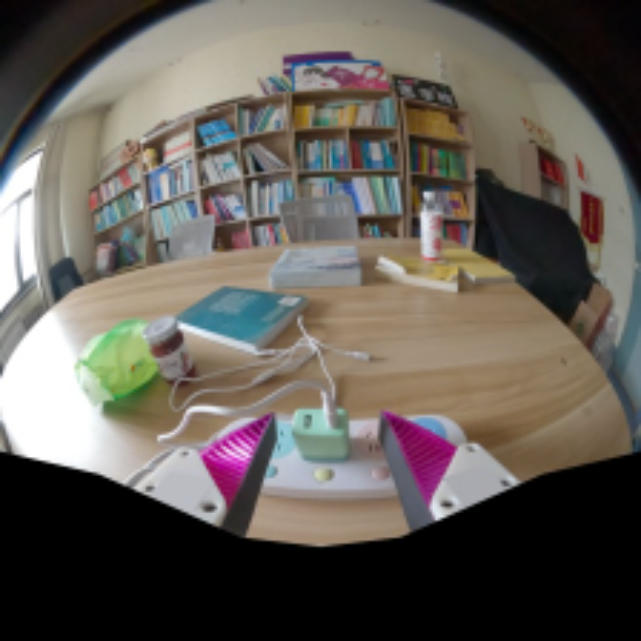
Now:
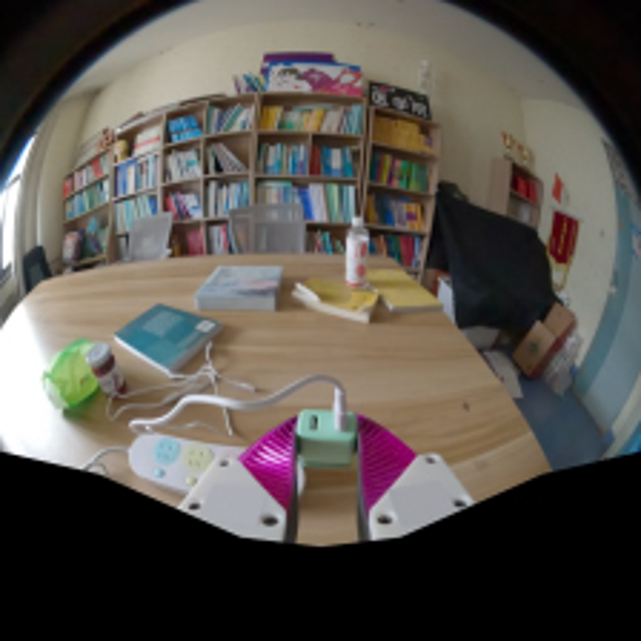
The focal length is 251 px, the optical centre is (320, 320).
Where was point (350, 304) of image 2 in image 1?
[436, 276]
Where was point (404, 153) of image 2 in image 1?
[440, 142]
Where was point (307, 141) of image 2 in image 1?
[345, 136]
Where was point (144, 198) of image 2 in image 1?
[182, 203]
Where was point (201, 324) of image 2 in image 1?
[284, 299]
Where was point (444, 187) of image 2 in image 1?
[482, 173]
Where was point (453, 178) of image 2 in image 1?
[487, 165]
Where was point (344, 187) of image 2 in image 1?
[388, 178]
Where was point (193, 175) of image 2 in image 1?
[231, 177]
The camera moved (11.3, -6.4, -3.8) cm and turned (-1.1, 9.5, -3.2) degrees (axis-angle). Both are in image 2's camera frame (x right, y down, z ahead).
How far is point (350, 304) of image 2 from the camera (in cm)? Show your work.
Same point in image 1: (436, 276)
Lens distortion: too large to triangulate
Depth by eye ≈ 61.3 cm
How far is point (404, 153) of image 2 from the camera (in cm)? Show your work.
Same point in image 1: (440, 142)
Lens distortion: too large to triangulate
Depth by eye ≈ 162.2 cm
